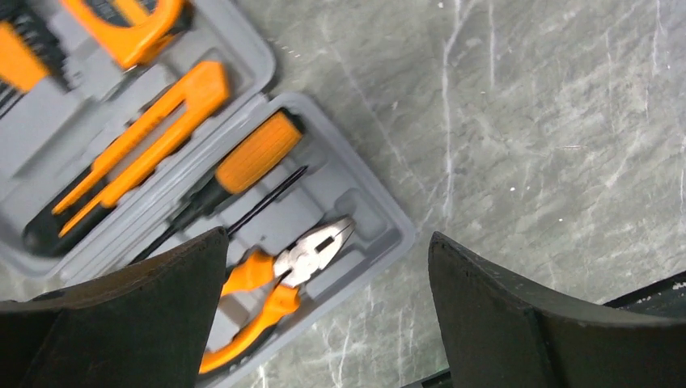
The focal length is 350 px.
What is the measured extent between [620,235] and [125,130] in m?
0.33

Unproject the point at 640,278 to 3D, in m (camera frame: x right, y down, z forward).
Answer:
(0.224, 0.062, 0.260)

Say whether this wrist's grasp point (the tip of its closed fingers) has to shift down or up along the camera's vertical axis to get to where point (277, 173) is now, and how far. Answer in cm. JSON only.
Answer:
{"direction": "up", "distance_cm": 3.1}

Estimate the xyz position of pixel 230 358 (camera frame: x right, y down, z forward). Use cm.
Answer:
(-7.5, 10.9, 23.3)

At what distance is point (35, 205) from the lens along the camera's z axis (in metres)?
0.22

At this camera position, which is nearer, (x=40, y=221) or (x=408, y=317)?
(x=40, y=221)

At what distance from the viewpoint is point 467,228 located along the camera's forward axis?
0.24 m

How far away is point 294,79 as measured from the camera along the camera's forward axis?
0.21 meters

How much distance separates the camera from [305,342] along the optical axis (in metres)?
0.26

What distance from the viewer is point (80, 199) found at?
20.3 cm

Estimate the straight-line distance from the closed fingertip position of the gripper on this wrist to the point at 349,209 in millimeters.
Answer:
78

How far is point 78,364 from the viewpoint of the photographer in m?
0.06

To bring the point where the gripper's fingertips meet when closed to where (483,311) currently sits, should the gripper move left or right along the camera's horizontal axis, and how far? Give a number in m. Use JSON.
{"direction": "right", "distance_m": 0.043}

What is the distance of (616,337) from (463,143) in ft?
0.63

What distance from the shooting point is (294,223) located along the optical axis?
0.715 feet

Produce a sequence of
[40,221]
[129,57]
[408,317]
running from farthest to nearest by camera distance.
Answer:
[408,317]
[40,221]
[129,57]

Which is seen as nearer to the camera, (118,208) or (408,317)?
(118,208)

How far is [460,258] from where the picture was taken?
11.0 centimetres

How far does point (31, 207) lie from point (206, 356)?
0.487 feet

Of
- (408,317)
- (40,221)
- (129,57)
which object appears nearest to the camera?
(129,57)

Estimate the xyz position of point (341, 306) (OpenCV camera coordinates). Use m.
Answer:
(0.000, 0.080, 0.253)

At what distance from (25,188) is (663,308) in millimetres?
457

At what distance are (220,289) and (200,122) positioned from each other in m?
0.10

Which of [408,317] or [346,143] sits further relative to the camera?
[408,317]

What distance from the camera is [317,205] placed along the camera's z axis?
0.22 meters

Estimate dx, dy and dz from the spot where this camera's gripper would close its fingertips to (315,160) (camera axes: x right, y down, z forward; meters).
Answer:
(-0.011, -0.039, 0.066)

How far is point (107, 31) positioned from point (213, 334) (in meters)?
0.19
